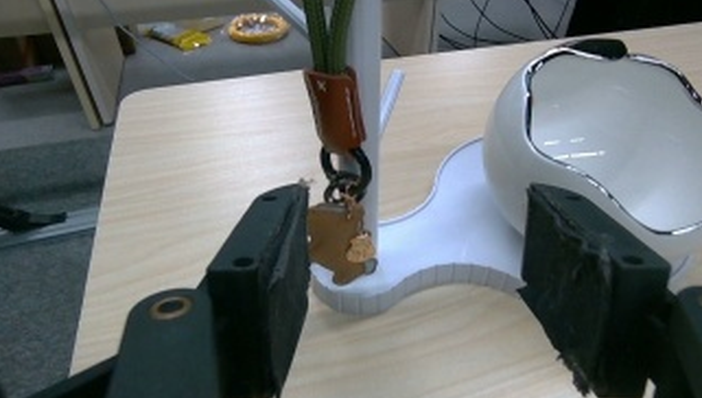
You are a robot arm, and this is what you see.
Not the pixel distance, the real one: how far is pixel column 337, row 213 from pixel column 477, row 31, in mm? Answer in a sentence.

The segment joining pixel column 337, row 213 and pixel column 477, row 31 has a length of 1977 mm.

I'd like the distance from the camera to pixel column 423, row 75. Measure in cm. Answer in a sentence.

Relative to the camera, pixel column 423, row 75 sits at a depth of 49.0 cm.

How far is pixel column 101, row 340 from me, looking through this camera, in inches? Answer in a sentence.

The range from the camera to pixel column 101, row 340 is 10.0 in.

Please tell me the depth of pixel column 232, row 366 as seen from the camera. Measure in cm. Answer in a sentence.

The camera sees pixel column 232, row 366 at a depth of 7.5 cm.

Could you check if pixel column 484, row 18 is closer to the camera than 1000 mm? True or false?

false

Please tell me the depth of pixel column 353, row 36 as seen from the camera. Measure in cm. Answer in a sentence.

Along the camera's viewing axis, pixel column 353, row 36 is 17.8 cm out.

